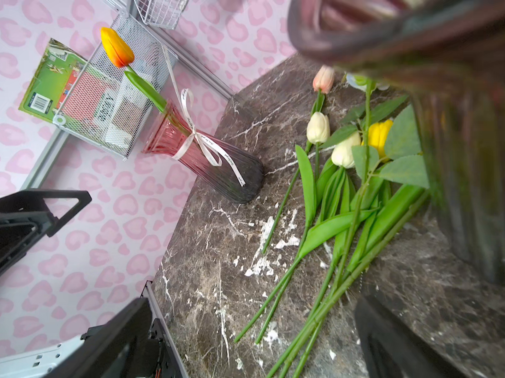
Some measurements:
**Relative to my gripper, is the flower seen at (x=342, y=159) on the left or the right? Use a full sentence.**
Measured against the claw, the flower seen at (x=342, y=159) lies right.

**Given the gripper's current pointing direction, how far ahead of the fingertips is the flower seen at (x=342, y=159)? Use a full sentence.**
The fingertips would draw level with the flower seen at (x=342, y=159) after a forward move of 0.196 m.

